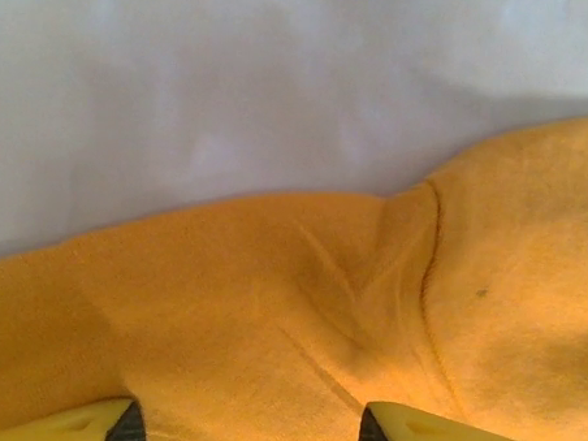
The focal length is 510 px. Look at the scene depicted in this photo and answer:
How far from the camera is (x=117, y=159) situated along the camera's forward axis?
0.082 metres

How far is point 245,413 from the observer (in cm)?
9.4

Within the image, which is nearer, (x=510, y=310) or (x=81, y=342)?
(x=81, y=342)

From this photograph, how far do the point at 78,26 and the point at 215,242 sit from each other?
0.132 ft

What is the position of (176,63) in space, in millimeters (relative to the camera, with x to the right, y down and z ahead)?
(-20, -26, 84)

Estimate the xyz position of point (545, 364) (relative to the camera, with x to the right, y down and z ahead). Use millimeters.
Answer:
(57, 33, 121)

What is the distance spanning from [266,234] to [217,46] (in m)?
0.033

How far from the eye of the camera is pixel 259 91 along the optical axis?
0.091 metres

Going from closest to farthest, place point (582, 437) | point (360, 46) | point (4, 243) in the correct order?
point (4, 243)
point (360, 46)
point (582, 437)

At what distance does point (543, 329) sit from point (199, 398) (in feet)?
0.254

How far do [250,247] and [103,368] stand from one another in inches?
1.27

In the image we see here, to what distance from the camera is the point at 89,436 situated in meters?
0.072

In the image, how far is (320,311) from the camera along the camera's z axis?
96 millimetres

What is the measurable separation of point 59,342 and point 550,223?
0.328ft

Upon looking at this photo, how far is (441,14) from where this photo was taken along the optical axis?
0.339 ft

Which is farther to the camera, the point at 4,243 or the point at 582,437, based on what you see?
the point at 582,437

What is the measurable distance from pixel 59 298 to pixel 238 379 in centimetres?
3.5

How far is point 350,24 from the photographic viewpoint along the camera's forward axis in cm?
9.6

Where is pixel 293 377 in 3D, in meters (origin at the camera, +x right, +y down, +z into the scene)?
(0.000, 0.030, 0.096)

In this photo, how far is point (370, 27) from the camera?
97mm

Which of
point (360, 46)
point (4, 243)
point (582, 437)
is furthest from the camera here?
point (582, 437)

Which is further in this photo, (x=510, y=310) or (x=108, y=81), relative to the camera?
(x=510, y=310)

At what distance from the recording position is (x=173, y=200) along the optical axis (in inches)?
3.43
